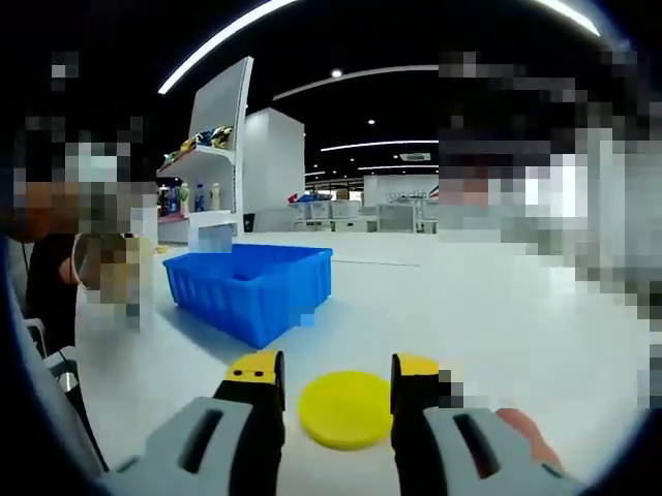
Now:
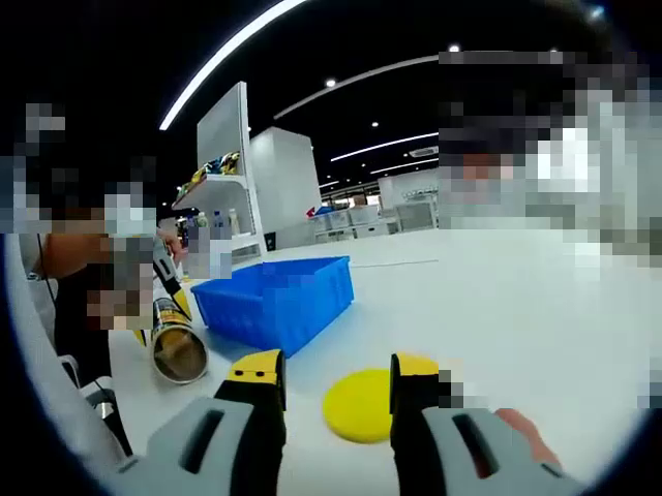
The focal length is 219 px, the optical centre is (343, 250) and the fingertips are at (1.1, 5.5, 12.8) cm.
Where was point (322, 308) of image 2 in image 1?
[302, 300]
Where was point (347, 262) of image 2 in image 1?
[329, 256]
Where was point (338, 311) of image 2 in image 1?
[315, 305]
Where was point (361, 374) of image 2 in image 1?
[340, 374]
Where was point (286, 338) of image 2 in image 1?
[261, 327]
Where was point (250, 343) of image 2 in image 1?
[220, 327]
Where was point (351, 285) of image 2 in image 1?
[330, 279]
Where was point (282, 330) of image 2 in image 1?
[260, 317]
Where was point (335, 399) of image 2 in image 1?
[312, 399]
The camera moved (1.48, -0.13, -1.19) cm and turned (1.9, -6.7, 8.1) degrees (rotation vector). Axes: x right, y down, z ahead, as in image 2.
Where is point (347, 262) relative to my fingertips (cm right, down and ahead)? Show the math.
Same point in image 1: (329, 256)
Lens distortion: small
Without the rotation = (329, 256) rotated by (-1.9, 6.7, -8.1) degrees = (356, 263)
Parallax in x = 356 - 347 = 9 px, too small to triangulate
Depth by eye ≈ 31.8 cm
Right of the camera ≈ 0.6 cm
Down from the camera ≈ 1.9 cm
Offset = (right, down, depth) - fingertips = (0.6, 1.9, 31.8) - (1.1, 5.5, 12.8) = (-0.5, -3.6, 19.0) cm
If I closed now, would that point be between the fingertips? no
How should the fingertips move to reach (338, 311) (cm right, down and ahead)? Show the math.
Same point in image 1: (315, 305)
Lens distortion: small
Without the rotation = (315, 305) rotated by (-1.9, 6.7, -8.1) degrees = (349, 314)
Parallax in x = 349 - 338 = 11 px
Pixels from centre = 349 - 343 = 6 px
Depth = (focal length · move right - pixels from centre · move ahead) / parallax = (219 · 1.48 - 6 · (-1.19)) / 11 = (324.12 - (-7.14)) / 11 = 331.26 / 11 = 30.1 cm
Right of the camera ≈ -0.6 cm
Down from the camera ≈ 8.7 cm
Offset = (right, down, depth) - fingertips = (-0.6, 8.7, 30.1) - (1.1, 5.5, 12.8) = (-1.7, 3.2, 17.3) cm
If I closed now, would that point be between the fingertips? no
